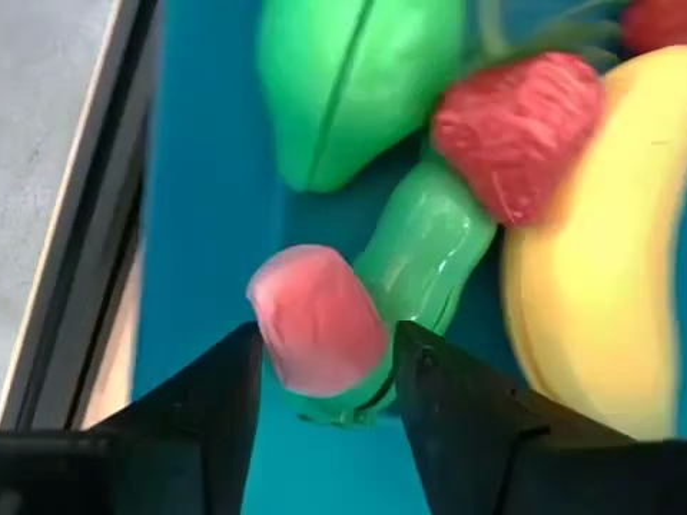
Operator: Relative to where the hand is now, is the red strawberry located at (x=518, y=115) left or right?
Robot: Right.
